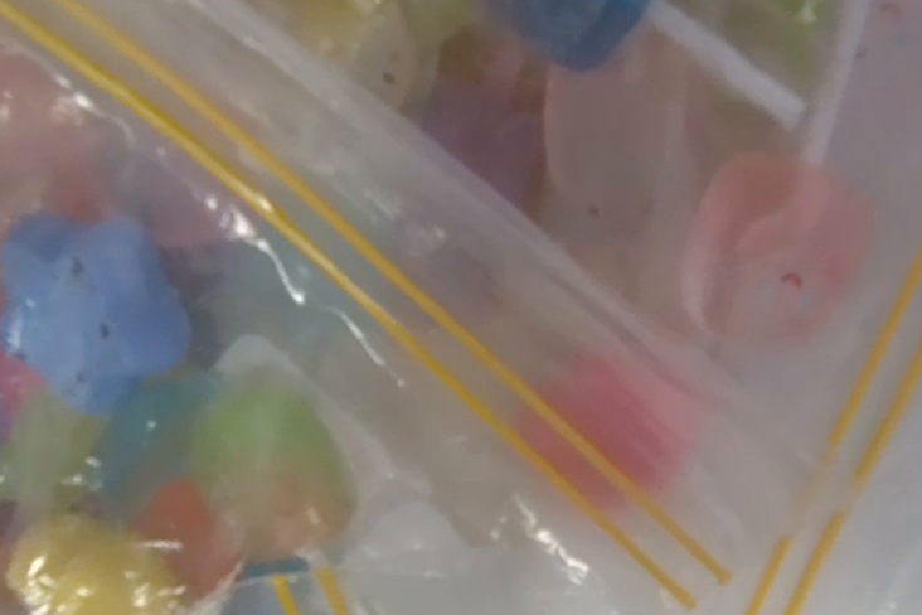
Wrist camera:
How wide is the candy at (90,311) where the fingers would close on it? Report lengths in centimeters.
2.2
